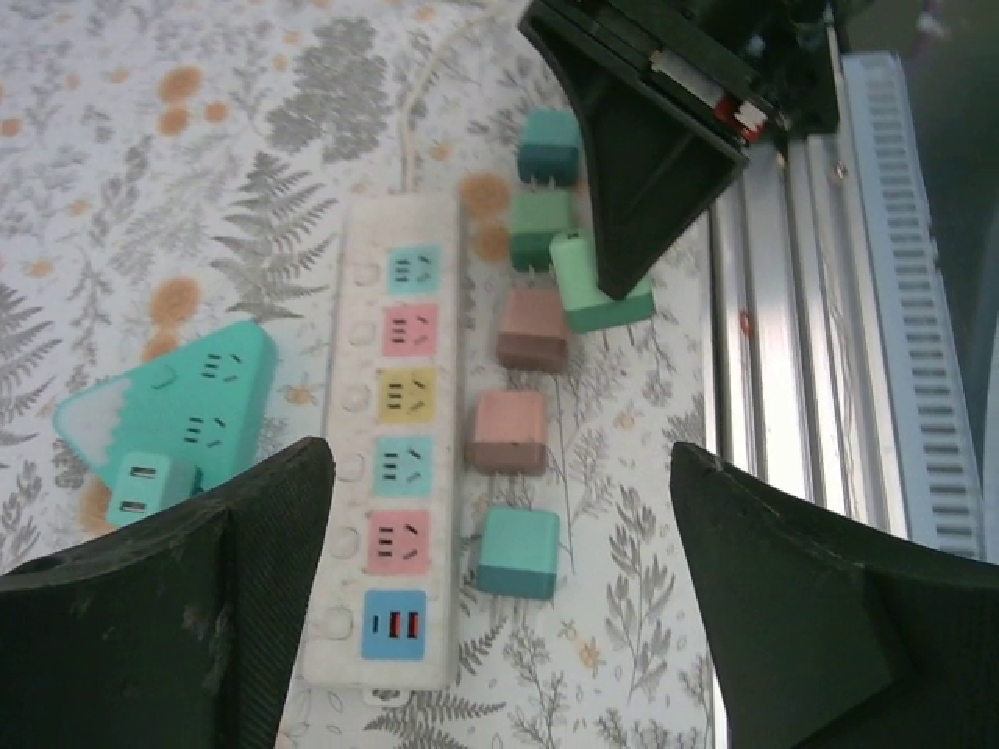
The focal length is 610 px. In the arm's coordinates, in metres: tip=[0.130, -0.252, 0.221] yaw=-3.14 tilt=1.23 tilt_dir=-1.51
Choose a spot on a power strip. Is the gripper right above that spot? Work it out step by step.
Power strip: at (400, 429)
Where the gripper would land: (566, 537)
Offset right in the image ≈ -0.092 m
Offset up in the image ≈ 0.059 m
Image right, in the arm's axes = (cos(yaw), sin(yaw)) = (cos(-3.14), sin(-3.14)) = (-1.000, -0.002)
Image up, in the arm's axes = (-sin(yaw), cos(yaw)) = (0.002, -1.000)
Move = offset right · image right + offset up · image up = -0.092 · (-1.000, -0.002) + 0.059 · (0.002, -1.000) = (0.092, -0.059) m
New position = tip + move = (0.130, -0.252) + (0.092, -0.059) = (0.222, -0.311) m
Length of the move = √(0.092² + (-0.059)²) = 0.109 m
Lined up (within 0.02 m)? 0.109 ≥ 0.02, so no
